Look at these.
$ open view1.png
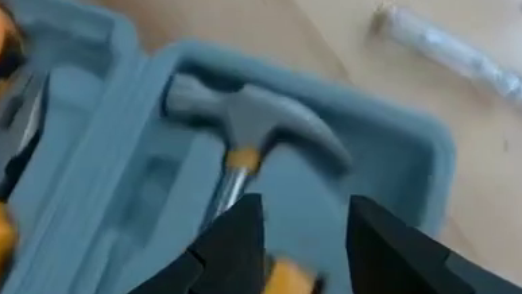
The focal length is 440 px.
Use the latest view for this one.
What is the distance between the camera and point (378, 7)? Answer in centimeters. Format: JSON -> {"estimate_cm": 20.6}
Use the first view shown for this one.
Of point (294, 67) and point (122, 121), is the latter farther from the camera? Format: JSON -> {"estimate": false}
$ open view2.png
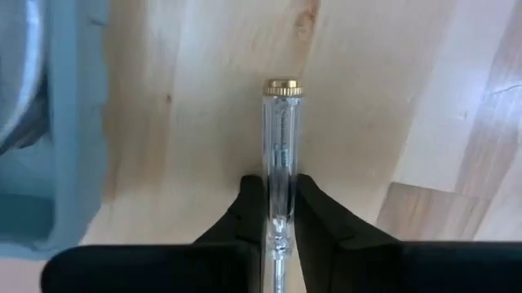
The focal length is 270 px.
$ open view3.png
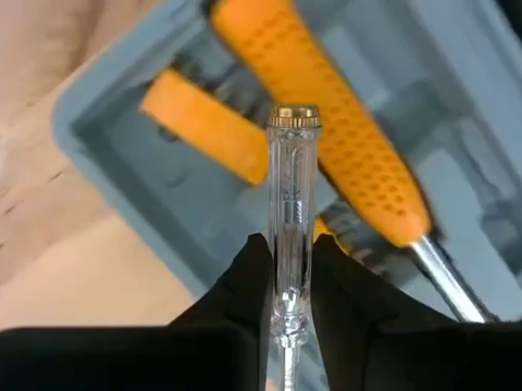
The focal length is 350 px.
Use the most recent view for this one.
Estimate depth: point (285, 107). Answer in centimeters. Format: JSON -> {"estimate_cm": 9.4}
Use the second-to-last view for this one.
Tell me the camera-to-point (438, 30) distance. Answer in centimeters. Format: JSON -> {"estimate_cm": 9.4}
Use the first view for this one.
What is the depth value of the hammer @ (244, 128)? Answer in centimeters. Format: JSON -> {"estimate_cm": 16.9}
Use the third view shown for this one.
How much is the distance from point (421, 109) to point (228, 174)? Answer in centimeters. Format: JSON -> {"estimate_cm": 7.2}
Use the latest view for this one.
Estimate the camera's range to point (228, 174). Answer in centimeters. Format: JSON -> {"estimate_cm": 13.3}
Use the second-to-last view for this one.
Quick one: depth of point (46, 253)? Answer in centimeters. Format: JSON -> {"estimate_cm": 8.8}
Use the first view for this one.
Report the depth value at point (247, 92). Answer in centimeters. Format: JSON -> {"estimate_cm": 17.2}
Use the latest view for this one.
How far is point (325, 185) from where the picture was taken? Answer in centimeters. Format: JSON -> {"estimate_cm": 12.6}
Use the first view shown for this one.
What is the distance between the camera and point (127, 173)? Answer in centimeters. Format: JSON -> {"estimate_cm": 16.4}
